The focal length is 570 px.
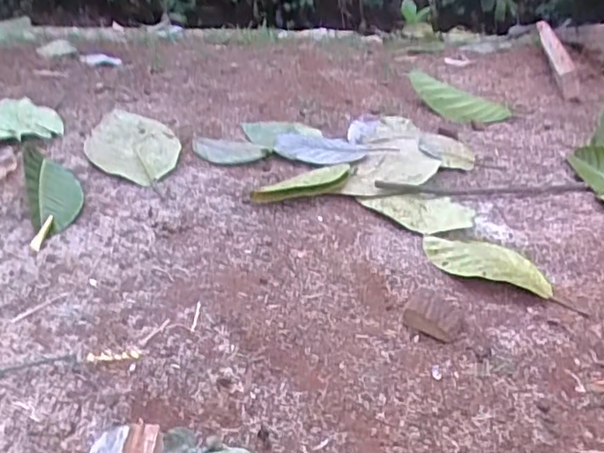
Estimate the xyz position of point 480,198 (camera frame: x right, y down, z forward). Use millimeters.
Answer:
(268, -42, 860)

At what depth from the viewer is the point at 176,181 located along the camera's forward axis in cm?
83.8

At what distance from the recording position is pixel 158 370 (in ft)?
1.84

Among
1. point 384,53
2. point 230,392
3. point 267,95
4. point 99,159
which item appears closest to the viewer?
point 230,392

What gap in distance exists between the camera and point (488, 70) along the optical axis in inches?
54.68

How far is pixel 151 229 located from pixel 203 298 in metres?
0.15

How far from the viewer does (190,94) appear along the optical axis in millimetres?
1107

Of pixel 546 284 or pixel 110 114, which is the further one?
pixel 110 114

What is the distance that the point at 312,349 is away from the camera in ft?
1.97

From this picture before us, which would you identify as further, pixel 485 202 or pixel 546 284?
pixel 485 202

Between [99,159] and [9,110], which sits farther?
[9,110]

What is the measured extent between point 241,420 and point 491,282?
1.115 ft

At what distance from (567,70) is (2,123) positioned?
1120 millimetres

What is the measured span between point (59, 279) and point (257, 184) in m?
0.32

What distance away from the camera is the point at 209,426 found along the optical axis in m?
0.51

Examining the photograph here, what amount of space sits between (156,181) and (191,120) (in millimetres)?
224

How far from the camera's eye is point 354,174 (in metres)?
0.88

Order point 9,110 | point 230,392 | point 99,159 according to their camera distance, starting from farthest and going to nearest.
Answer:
point 9,110 > point 99,159 > point 230,392

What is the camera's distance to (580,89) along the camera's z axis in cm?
124.6

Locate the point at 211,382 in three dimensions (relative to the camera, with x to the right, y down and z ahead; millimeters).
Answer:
(-88, 151, 553)

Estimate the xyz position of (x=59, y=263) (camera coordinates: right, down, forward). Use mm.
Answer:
(-291, 45, 687)

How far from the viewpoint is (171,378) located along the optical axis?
0.56 metres

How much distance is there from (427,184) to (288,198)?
21.6cm
